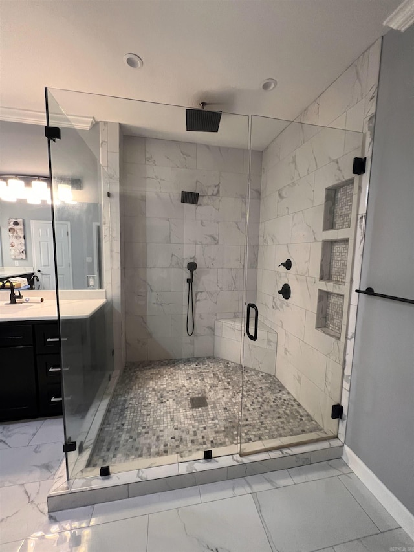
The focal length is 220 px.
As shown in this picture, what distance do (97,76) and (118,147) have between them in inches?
24.0

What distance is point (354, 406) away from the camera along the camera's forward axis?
1436 millimetres

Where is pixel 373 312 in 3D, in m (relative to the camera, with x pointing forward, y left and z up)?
(1.29, -0.99, -0.22)

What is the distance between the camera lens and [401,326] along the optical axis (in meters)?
1.13

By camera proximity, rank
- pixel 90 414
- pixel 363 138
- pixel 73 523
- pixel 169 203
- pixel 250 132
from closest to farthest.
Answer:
pixel 73 523
pixel 363 138
pixel 90 414
pixel 250 132
pixel 169 203

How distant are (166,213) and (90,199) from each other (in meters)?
0.81

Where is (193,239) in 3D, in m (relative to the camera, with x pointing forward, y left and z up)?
(2.60, 0.16, 0.43)

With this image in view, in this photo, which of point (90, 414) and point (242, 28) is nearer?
point (242, 28)

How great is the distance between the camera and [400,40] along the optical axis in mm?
1122

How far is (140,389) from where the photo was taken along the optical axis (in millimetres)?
2143

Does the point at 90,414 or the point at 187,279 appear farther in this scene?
the point at 187,279

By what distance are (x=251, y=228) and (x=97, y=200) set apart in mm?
1626

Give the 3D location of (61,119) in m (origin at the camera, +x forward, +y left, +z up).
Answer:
(1.36, 0.91, 0.98)

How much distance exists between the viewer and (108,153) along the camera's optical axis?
2150 millimetres

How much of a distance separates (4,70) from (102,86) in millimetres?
615

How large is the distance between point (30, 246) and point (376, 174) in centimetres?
269

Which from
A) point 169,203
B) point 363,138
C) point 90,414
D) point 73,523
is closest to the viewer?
point 73,523

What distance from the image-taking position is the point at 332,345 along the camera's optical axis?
160 cm

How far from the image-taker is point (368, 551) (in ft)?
3.35

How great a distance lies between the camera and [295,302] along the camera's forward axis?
196cm

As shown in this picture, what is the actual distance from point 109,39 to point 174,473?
8.49 feet

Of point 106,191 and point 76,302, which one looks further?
point 106,191

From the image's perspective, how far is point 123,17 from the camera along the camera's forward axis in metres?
1.15
